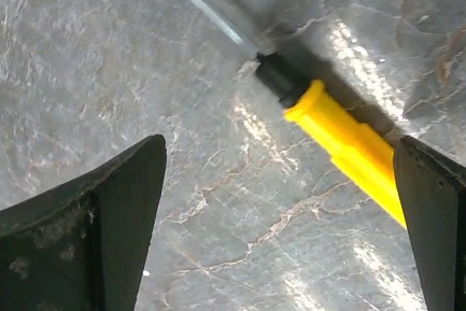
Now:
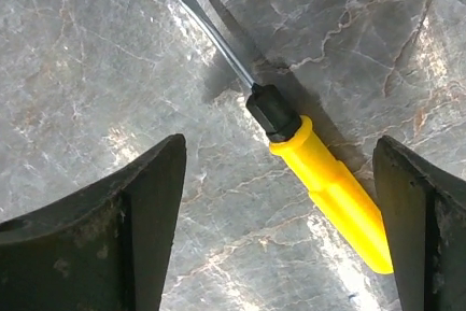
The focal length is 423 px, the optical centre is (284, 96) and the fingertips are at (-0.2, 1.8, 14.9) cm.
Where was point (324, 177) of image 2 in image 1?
[342, 142]
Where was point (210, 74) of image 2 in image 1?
[229, 48]
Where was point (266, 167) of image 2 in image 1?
[298, 134]
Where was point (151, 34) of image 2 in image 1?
[174, 19]
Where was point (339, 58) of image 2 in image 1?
[342, 14]
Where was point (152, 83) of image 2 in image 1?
[185, 63]
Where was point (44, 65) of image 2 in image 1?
[105, 58]
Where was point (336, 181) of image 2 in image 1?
[352, 146]
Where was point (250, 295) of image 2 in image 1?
[315, 264]
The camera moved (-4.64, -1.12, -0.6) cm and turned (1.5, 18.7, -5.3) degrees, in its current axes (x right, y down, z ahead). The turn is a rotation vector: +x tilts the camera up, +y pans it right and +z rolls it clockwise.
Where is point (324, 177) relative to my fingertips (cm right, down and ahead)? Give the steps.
Match in image 1: (342, 142)
Lens distortion: small
Without the rotation = (342, 142) rotated by (-1.5, -18.7, 5.3) degrees = (198, 153)
Disparity in x = 198 - 324 = -126 px
Pixels from centre = 198 - 284 = -86 px
Depth = (focal length · move right - pixels from centre · move ahead) / disparity = (423 · (-4.64) - (-86) · (-0.6)) / (-126) = (-1962.72 - 51.6) / (-126) = -2014.32 / (-126) = 16.0 cm
Right of the camera = (x - centre x) · depth / focal length = (324 - 284) · 16.0 / 423 = 1.5 cm
Down from the camera = (y - centre y) · depth / focal length = (177 - 96) · 16.0 / 423 = 3.1 cm
From the fingertips = (right, down, depth) - fingertips = (1.5, 3.1, 16.0) - (-0.2, 1.8, 14.9) = (1.7, 1.3, 1.1) cm
Would the fingertips close on that exact spot? maybe
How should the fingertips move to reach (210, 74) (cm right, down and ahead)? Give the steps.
Match in image 1: (229, 48)
Lens distortion: small
Without the rotation = (229, 48) rotated by (-1.5, -18.7, 5.3) degrees = (82, 43)
Disparity in x = 82 - 210 = -128 px
Pixels from centre = 82 - 284 = -202 px
Depth = (focal length · move right - pixels from centre · move ahead) / disparity = (423 · (-4.64) - (-202) · (-0.6)) / (-128) = (-1962.72 - 121.2) / (-128) = -2083.92 / (-128) = 16.3 cm
Right of the camera = (x - centre x) · depth / focal length = (210 - 284) · 16.3 / 423 = -2.9 cm
Down from the camera = (y - centre y) · depth / focal length = (74 - 96) · 16.3 / 423 = -0.8 cm
From the fingertips = (right, down, depth) - fingertips = (-2.9, -0.8, 16.3) - (-0.2, 1.8, 14.9) = (-2.7, -2.6, 1.4) cm
Would the fingertips close on that exact spot? no
